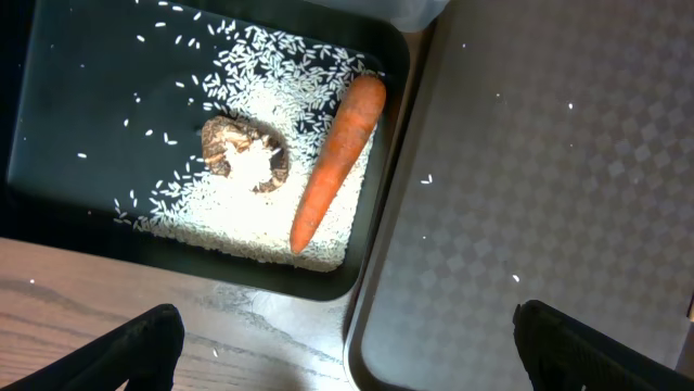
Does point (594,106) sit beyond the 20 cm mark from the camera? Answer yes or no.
Yes
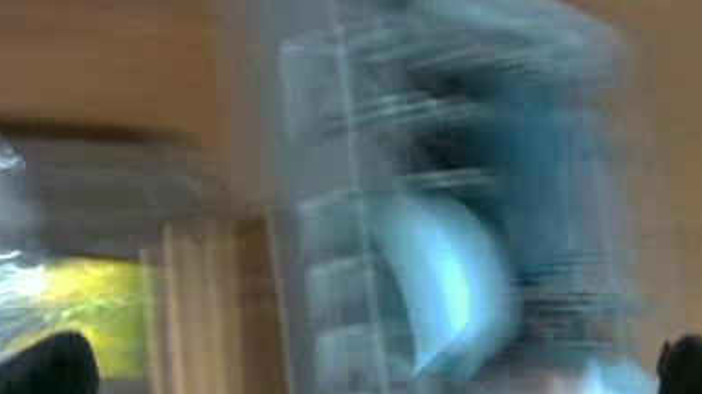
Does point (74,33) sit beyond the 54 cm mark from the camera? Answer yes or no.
No
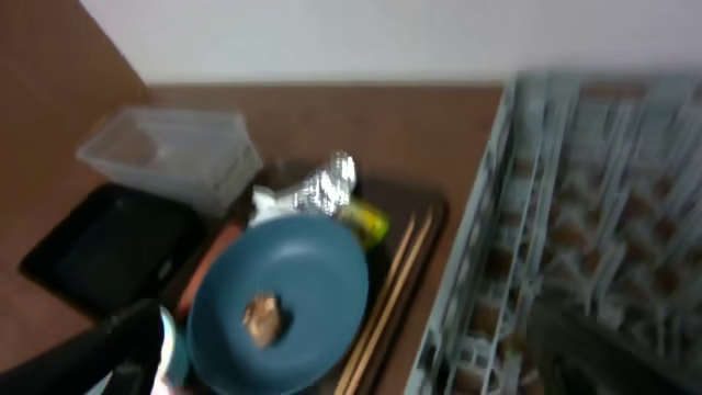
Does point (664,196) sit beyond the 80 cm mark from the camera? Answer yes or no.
No
